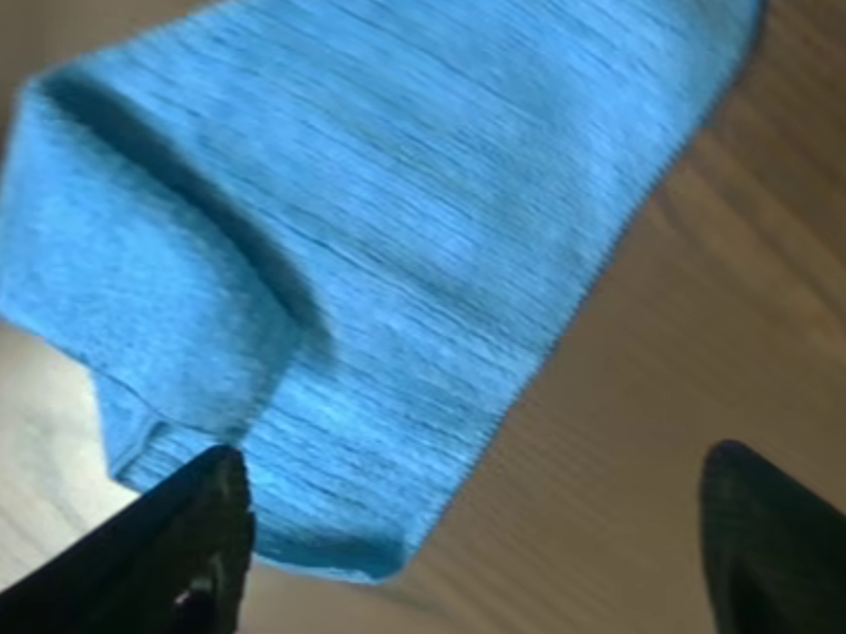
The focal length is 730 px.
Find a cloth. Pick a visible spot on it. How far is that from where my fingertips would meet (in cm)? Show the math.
Where the fingertips would meet: at (463, 499), depth ≈ 9.5 cm
Cloth: at (326, 181), depth ≈ 27.3 cm
Forward = object depth − fingertip depth = 27.3 − 9.5 = 17.8 cm
Right of the fingertips ≈ -5.2 cm
Down from the fingertips ≈ -5.5 cm
Straight-line distance = √(forward² + right² + down²) = √(17.8² + (-5.2)² + (-5.5)²) = 19.3 cm
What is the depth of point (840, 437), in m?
0.276
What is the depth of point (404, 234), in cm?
27.4
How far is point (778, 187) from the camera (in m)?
0.265
